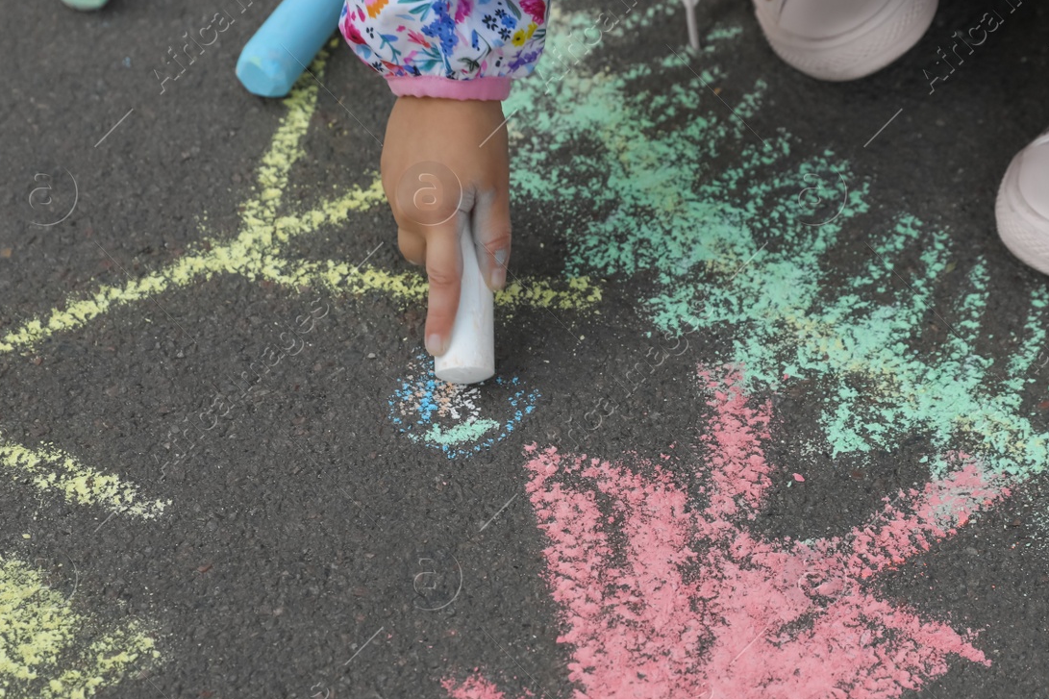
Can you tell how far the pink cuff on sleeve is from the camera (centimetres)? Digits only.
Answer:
59.8
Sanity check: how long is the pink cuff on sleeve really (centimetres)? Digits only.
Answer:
4.9
